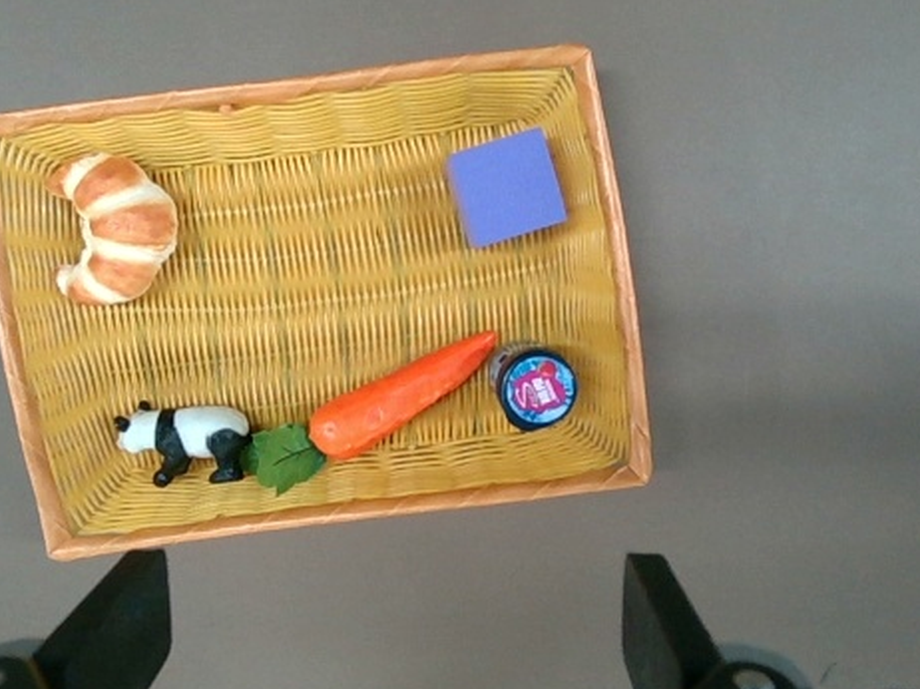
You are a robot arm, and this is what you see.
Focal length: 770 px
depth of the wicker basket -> 21.4 inches
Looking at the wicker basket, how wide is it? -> 11.0 inches
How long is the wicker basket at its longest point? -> 15.5 inches
